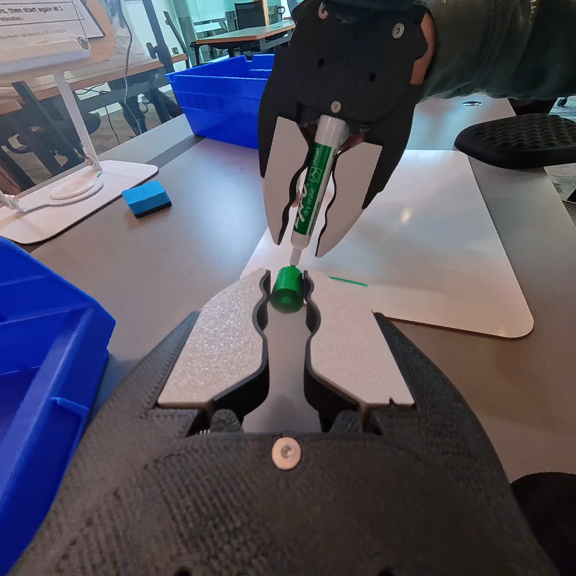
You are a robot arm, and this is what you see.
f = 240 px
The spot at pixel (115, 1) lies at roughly 3494 millimeters from the camera.
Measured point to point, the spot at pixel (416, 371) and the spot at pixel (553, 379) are 150 millimeters apart.
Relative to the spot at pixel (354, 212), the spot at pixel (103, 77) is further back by 1182 millimeters.
